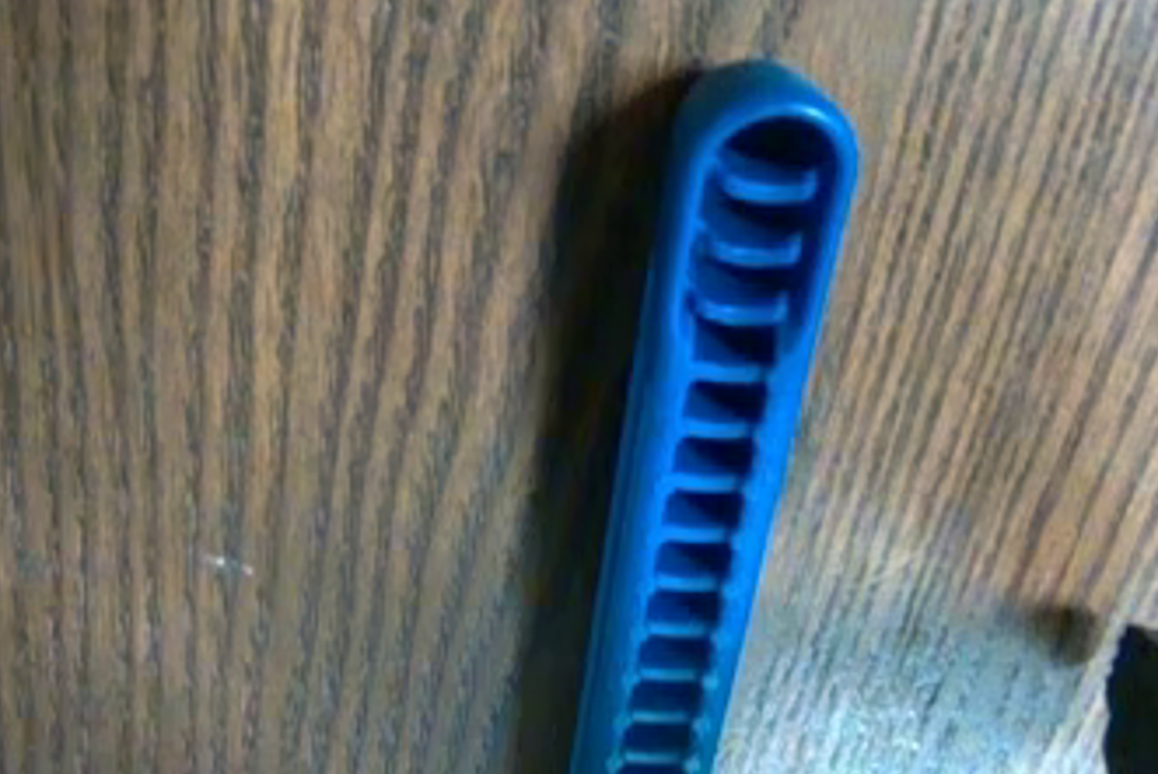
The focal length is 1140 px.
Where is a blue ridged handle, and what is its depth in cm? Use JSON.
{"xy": [757, 183], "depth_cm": 6.9}
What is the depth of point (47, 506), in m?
0.089
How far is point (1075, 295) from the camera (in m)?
0.085
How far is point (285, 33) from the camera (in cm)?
7.4
